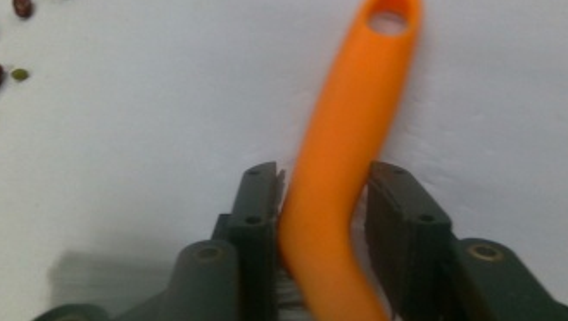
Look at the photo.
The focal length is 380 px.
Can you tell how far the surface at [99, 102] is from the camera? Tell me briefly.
13.4cm.

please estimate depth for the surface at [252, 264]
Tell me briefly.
7.3cm or so.

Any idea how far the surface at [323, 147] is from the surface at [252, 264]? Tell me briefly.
Around 3.5cm, point to point.

